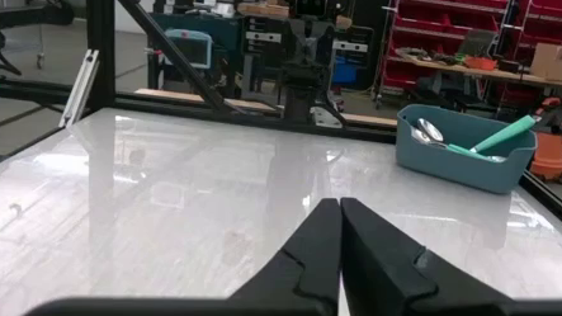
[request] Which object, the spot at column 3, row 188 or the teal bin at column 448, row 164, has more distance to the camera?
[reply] the teal bin at column 448, row 164
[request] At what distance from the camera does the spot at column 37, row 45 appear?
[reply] 398.5 cm
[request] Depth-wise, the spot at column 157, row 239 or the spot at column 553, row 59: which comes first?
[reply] the spot at column 157, row 239
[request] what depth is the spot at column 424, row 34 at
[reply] 346.1 cm
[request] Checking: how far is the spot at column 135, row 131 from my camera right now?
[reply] 64.6 cm
